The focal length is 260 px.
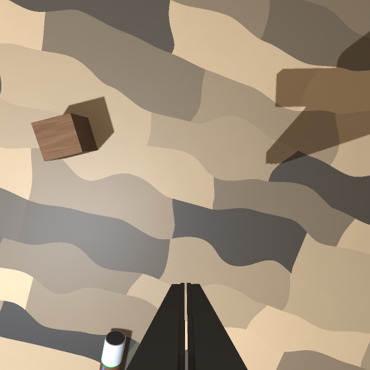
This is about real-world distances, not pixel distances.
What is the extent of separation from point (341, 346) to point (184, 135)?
25.3 centimetres

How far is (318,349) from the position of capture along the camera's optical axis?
25.5 centimetres

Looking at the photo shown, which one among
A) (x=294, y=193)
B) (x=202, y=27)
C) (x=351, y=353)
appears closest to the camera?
(x=202, y=27)

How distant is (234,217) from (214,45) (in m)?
0.141

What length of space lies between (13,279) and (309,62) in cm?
31.2

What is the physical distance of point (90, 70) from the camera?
8.16 inches

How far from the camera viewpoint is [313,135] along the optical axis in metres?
0.221

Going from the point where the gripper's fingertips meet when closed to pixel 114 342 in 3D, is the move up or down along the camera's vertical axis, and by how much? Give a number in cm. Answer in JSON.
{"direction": "down", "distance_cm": 9.5}

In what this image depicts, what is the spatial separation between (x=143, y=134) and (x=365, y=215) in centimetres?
20.7

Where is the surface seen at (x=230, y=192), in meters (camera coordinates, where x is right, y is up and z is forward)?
(0.039, -0.006, 0.227)

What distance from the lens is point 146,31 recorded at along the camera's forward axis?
0.204 m

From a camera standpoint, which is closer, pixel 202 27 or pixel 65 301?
pixel 202 27

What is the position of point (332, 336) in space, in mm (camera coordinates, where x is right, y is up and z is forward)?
(142, -145, 253)

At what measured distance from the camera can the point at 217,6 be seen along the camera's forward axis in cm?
20.3

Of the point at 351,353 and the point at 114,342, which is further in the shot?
the point at 351,353

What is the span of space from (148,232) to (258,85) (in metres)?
0.154

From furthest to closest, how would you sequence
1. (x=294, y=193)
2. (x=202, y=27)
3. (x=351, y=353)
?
1. (x=351, y=353)
2. (x=294, y=193)
3. (x=202, y=27)

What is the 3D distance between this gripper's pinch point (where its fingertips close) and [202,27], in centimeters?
19.3

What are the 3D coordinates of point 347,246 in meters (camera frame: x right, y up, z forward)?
(0.147, -0.056, 0.238)

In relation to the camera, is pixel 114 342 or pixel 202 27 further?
pixel 114 342

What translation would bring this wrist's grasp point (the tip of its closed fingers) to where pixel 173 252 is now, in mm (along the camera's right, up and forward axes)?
(-11, -18, 128)

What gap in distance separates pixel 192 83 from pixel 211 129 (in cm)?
4.0

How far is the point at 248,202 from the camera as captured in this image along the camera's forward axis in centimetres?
22.9

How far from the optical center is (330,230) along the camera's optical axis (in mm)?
235

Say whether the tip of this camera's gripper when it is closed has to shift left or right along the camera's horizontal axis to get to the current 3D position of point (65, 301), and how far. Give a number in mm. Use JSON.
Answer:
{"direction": "left", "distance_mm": 109}

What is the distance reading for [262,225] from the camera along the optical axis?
232 mm

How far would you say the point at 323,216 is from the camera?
233mm
